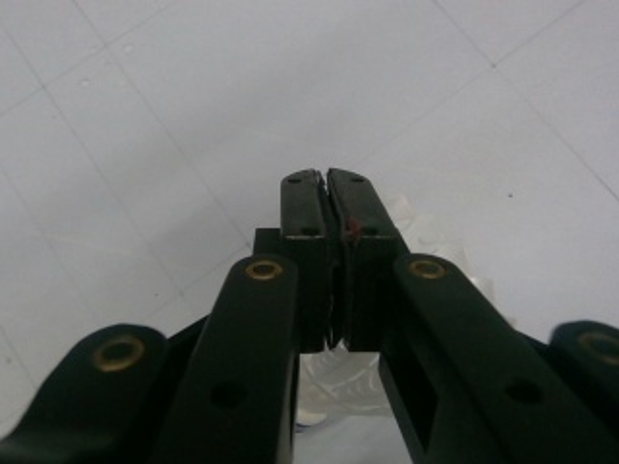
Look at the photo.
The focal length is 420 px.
Please identify which of the spot at x=351, y=97 and the spot at x=277, y=279 is nearest the camera. Reply in plain English.
The spot at x=277, y=279, it seems.
How far is the spot at x=488, y=55 from where the picture was taken? Give it in cm. No need to be exact. Reply in plain English.
I'd say 17 centimetres.
camera to the spot at x=252, y=70 distance pls
Give it in cm. No need to be exact. Reply in plain English.
It's roughly 17 centimetres from the lens.
depth of the spot at x=488, y=26
Give it in cm. No need to be exact. Reply in plain English.
It's 17 centimetres away.
What's the 3D distance the spot at x=252, y=70 to the spot at x=277, y=279? Give it in cm. No need to be exact. Reply in plain English.
My estimate is 12 centimetres.
Camera-to-spot at x=387, y=26 range? Give it in cm. No need to be exact. Reply in plain English.
It's roughly 17 centimetres from the lens.
how far is the spot at x=488, y=55 from the spot at x=351, y=97 in real life
Give it in cm. No need to be exact. Reply in plain English.
6 centimetres or so.
